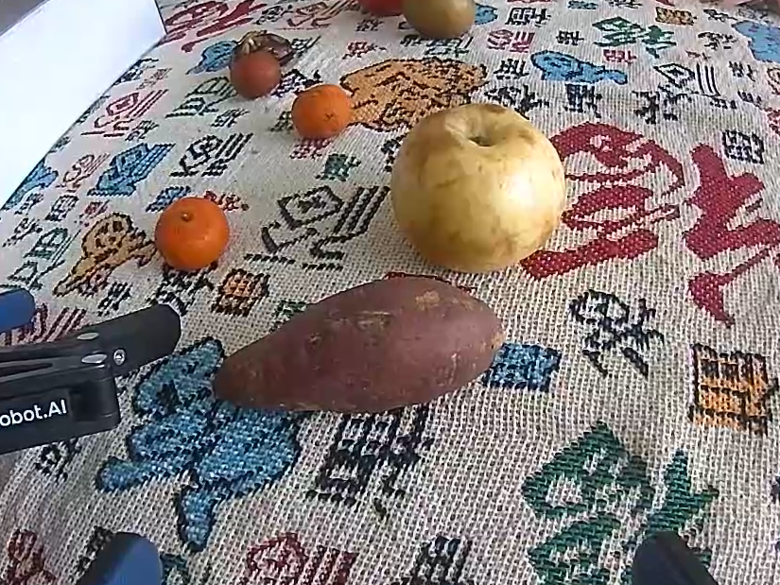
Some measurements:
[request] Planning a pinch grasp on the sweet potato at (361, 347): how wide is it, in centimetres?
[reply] 3.7cm
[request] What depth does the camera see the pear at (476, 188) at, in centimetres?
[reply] 18.3cm
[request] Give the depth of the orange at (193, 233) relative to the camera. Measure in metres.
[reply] 0.229m
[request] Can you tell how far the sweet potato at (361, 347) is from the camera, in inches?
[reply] 6.5in
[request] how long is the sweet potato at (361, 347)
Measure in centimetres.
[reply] 9.2cm
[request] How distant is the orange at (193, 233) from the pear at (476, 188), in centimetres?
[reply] 12.0cm
